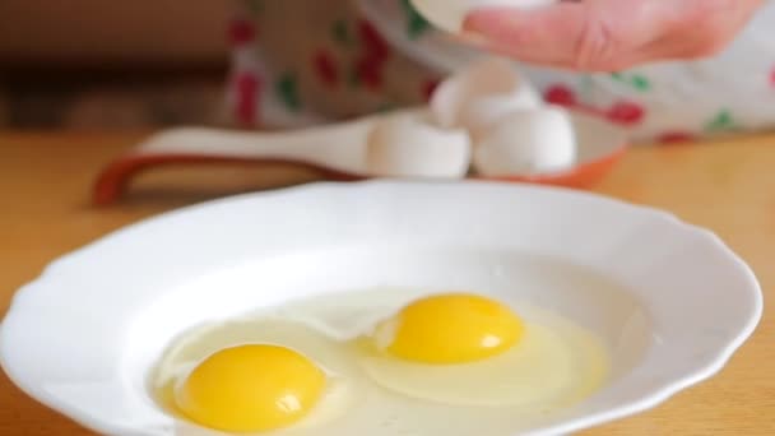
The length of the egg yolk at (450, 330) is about 0.043 m.
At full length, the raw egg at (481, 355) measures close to 0.070 m.
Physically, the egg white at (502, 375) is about 0.065 m in length.
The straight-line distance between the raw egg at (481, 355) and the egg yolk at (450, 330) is 0.011 m.
